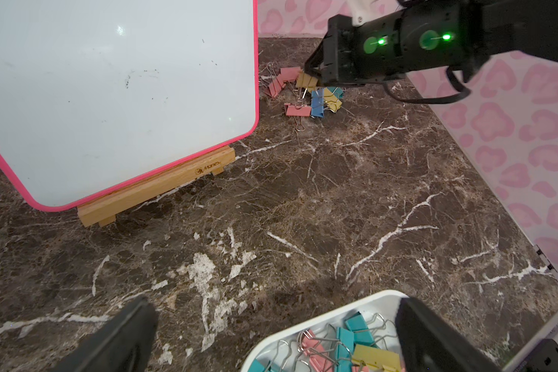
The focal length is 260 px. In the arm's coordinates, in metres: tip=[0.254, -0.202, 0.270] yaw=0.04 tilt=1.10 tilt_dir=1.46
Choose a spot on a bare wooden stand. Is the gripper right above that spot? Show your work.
Bare wooden stand: pixel (155, 187)
Spot straight below the gripper: (215, 340)
Error right in the picture ≈ -0.093 m
Error up in the picture ≈ 0.142 m
Picture right, in the arm's axes = (cos(yaw), sin(yaw)) = (cos(0.04), sin(0.04)) = (0.999, 0.040)
Picture up, in the arm's axes = (-sin(yaw), cos(yaw)) = (-0.040, 0.999)
Move = error right × picture right + error up × picture up = -0.093 × (0.999, 0.040) + 0.142 × (-0.040, 0.999) = (-0.099, 0.138) m
Target = tip + move = (0.254, -0.202) + (-0.099, 0.138) = (0.155, -0.064) m
Distance to move = √((-0.099)² + 0.138²) = 0.170 m
Lined up (within 0.02 m)? 0.170 ≥ 0.02, so no
